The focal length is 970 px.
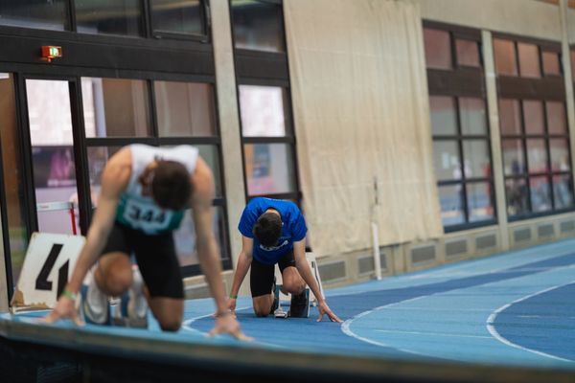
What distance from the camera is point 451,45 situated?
1809 cm

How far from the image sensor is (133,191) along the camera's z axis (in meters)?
4.29

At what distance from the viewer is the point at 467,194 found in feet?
60.2

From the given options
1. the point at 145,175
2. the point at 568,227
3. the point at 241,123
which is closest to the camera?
the point at 145,175

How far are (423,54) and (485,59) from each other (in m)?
2.68

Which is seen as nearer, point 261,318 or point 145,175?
point 145,175

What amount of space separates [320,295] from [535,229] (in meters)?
13.4

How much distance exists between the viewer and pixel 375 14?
617 inches

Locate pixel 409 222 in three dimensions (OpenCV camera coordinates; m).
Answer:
(2.05, 0.52, 16.23)

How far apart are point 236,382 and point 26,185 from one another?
7.18 meters

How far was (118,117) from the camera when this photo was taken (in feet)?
37.3

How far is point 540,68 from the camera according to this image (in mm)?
21125

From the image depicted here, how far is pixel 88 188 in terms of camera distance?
10.7 meters

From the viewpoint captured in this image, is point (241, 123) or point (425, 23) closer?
point (241, 123)

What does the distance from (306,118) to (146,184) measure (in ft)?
32.2

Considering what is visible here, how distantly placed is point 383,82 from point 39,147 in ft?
18.3

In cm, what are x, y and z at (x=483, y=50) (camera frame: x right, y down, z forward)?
(386, -278, 1902)

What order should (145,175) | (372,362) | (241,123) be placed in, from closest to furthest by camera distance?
(372,362)
(145,175)
(241,123)

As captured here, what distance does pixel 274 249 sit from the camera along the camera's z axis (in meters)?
8.20

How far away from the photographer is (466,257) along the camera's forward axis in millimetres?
17969

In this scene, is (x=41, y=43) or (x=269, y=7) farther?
(x=269, y=7)

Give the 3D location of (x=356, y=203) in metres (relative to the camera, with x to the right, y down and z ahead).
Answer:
(1.06, 0.18, 14.91)

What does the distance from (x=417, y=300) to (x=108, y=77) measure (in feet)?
14.3
